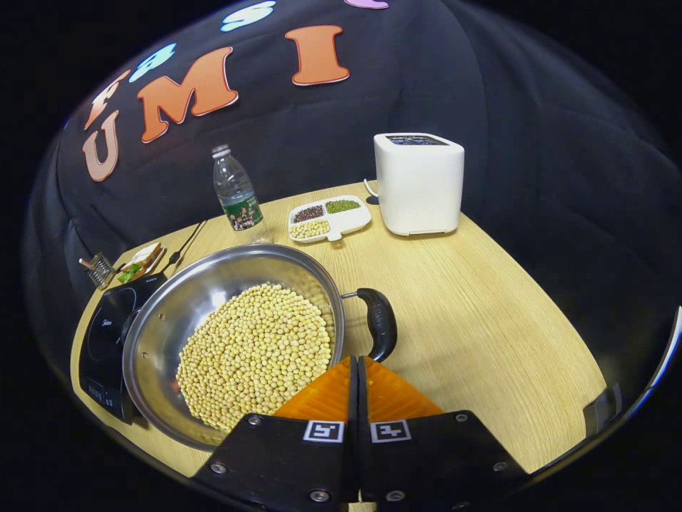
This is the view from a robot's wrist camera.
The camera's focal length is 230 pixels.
how far pixel x=489, y=266 from pixel x=180, y=180
(in inches)
Answer:
About 31.8 in.
Looking at this photo, is pixel x=521, y=205 farther from the camera than pixel x=491, y=234?
Answer:
no
Quick one: pixel x=180, y=180 or pixel x=489, y=266, which is farther out from the camera?
Answer:
Pixel x=180, y=180 is the more distant one.
What's the depth of pixel x=302, y=338 in this frame? (in inches)
Answer:
Looks like 8.5 in.
Give the 3D distance separating pixel x=521, y=205 and pixel x=464, y=291. (in inches)
Answer:
Somewhere around 24.1 in.
Compute the norm of the vector from pixel x=506, y=286 to pixel x=302, y=338. (in inches)
Answer:
It comes to 10.2 in.
